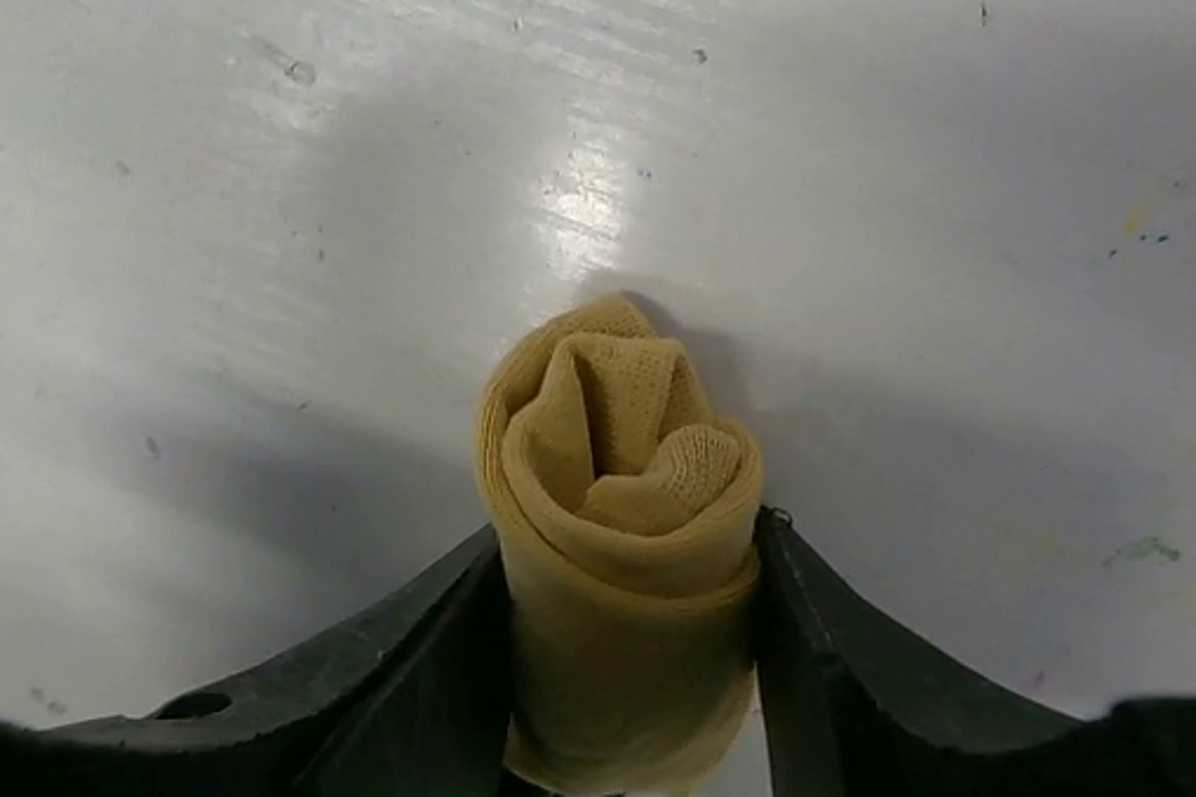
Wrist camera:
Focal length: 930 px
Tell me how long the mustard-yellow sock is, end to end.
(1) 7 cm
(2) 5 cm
1

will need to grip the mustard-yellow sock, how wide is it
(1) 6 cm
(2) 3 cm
2

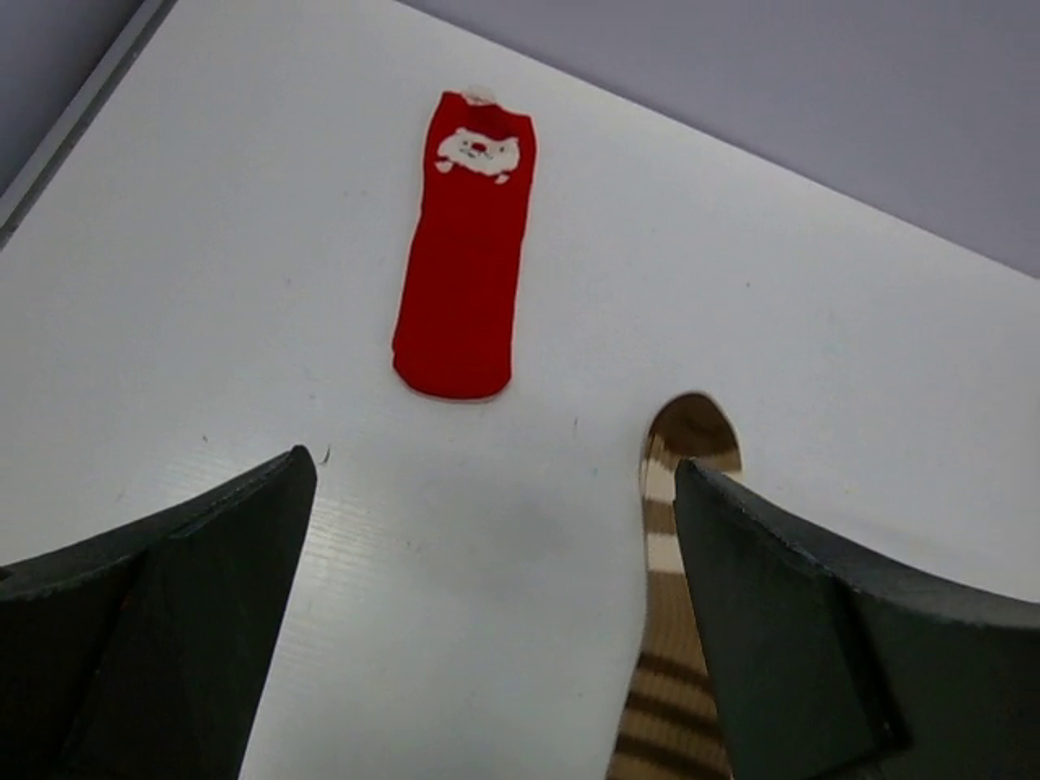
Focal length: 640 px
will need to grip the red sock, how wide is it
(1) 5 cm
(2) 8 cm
2

